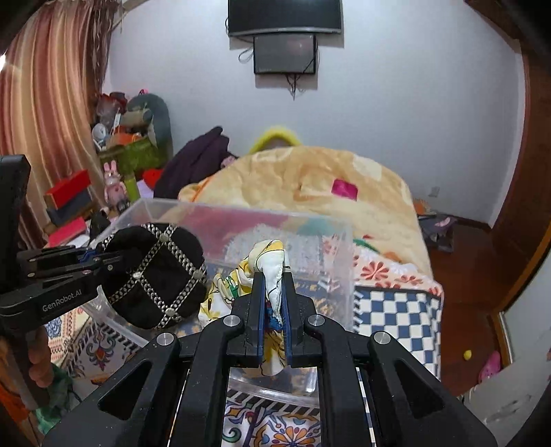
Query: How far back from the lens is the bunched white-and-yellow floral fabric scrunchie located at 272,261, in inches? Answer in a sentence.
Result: The range from the camera to the bunched white-and-yellow floral fabric scrunchie located at 272,261 is 4.7 inches.
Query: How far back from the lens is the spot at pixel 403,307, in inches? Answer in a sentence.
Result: The range from the camera to the spot at pixel 403,307 is 7.3 inches.
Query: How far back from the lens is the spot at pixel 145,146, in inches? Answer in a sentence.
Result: The range from the camera to the spot at pixel 145,146 is 52.8 inches.
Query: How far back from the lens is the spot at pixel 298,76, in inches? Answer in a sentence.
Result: The range from the camera to the spot at pixel 298,76 is 43.9 inches.
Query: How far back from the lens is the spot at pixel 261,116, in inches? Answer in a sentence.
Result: The range from the camera to the spot at pixel 261,116 is 52.8 inches.
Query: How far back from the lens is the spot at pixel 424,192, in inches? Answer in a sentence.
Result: The range from the camera to the spot at pixel 424,192 is 53.1 inches.
